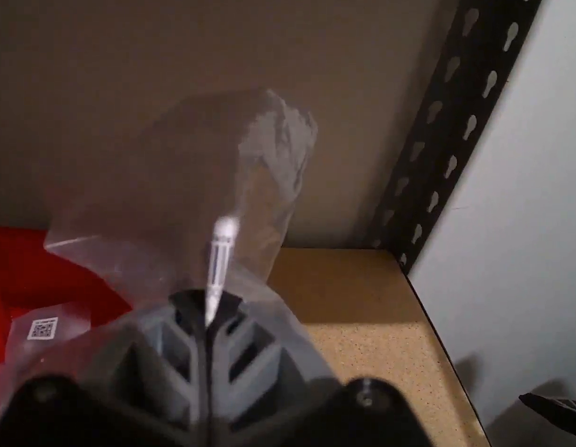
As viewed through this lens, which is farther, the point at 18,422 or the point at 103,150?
the point at 103,150

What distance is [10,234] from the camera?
8.78 inches

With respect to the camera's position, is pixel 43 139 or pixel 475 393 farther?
pixel 475 393

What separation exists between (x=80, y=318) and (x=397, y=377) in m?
0.242

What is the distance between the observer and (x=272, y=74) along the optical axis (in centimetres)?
34.4

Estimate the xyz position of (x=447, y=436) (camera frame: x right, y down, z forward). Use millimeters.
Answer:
(115, 151, 336)

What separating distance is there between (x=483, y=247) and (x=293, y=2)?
0.367m

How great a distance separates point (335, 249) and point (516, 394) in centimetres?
59.4

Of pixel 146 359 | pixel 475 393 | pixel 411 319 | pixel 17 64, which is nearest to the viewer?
pixel 146 359

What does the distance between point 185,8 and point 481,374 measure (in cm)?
72.3

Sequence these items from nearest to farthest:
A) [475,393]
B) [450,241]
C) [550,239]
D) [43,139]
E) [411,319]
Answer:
[43,139] < [411,319] < [450,241] < [550,239] < [475,393]

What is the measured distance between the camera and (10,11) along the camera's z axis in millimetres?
265

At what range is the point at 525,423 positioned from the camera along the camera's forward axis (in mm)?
975

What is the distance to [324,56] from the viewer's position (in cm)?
34.4

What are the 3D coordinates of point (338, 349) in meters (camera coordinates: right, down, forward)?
(0.041, 0.099, 0.371)

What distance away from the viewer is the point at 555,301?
66.1cm

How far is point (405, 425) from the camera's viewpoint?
7.8 cm

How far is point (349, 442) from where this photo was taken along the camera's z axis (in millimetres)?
73

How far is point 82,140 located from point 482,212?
40.5cm

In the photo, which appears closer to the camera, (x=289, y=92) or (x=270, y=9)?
(x=270, y=9)

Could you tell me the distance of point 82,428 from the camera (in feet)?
0.225

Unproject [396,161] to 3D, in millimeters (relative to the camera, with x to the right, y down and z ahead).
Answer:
(98, -54, 421)

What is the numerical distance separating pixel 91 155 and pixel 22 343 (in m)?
0.183
